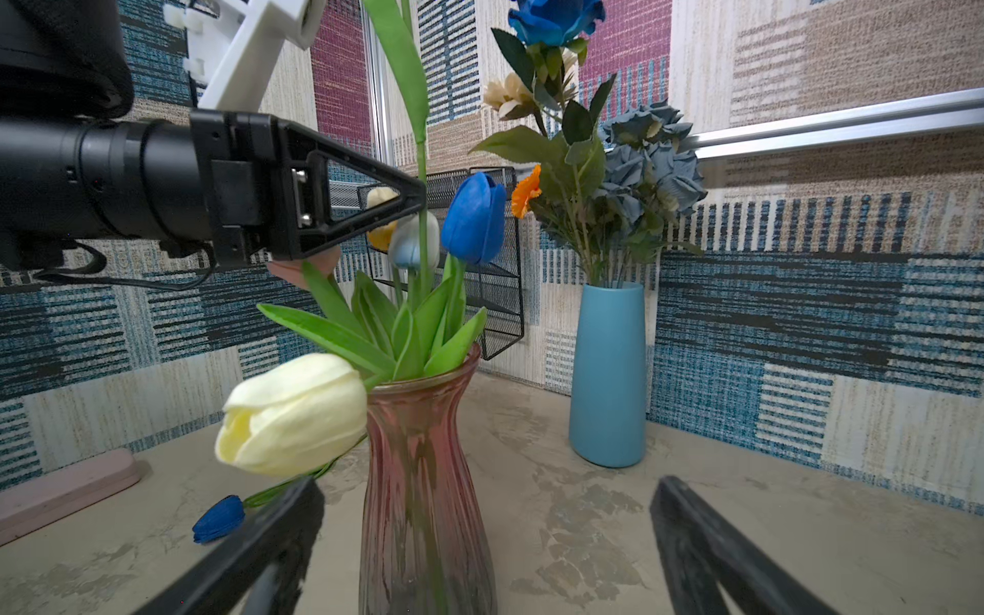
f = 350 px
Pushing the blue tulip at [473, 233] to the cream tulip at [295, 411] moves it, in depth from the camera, closer
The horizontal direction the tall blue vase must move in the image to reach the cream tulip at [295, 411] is left.
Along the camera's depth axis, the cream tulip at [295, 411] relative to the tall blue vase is closer.
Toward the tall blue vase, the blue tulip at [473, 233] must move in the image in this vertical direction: down.
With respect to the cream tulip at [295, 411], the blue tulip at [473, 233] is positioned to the right in the frame.
